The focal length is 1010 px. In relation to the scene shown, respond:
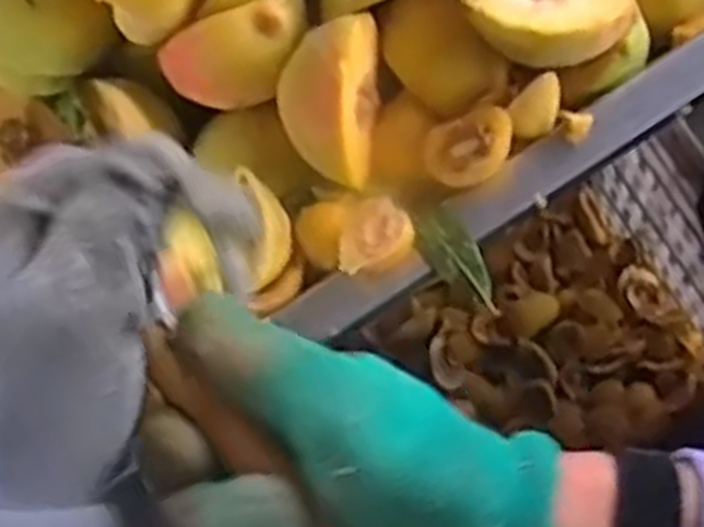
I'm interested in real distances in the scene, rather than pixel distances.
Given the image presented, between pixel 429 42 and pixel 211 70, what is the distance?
0.279ft

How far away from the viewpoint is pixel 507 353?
0.736 m

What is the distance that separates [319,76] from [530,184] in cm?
9.2

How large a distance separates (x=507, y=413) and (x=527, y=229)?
16.8 cm

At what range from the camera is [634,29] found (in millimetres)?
398

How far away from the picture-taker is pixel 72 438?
11.14 inches

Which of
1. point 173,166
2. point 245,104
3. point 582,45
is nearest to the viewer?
point 173,166

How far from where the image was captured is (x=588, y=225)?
0.795 meters

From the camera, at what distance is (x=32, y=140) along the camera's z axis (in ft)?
1.504

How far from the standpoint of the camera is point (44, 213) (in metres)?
0.304

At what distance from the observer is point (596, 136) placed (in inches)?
15.56

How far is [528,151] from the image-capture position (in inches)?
15.64

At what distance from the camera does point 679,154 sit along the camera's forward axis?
1.862 feet

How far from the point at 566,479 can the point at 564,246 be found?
52.6cm

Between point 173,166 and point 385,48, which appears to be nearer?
point 173,166

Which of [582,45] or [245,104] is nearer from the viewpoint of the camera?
[582,45]

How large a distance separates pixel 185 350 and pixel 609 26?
0.657 ft

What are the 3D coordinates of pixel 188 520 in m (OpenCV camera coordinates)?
(-0.042, 0.068, 0.278)

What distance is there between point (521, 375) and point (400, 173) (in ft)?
1.135

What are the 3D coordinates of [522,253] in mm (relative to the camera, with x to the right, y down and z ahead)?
(138, -8, 797)

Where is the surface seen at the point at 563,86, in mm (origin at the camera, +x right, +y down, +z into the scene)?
(85, -72, 399)

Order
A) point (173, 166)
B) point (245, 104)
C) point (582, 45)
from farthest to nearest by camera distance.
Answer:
1. point (245, 104)
2. point (582, 45)
3. point (173, 166)
